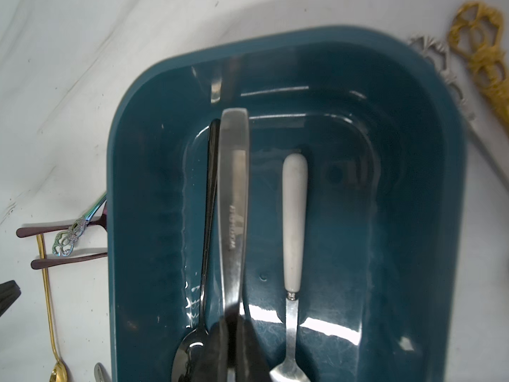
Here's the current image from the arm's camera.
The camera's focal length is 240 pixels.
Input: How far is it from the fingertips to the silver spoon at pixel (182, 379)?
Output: approx. 1.4 in
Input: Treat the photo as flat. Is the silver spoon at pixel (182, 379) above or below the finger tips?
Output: below
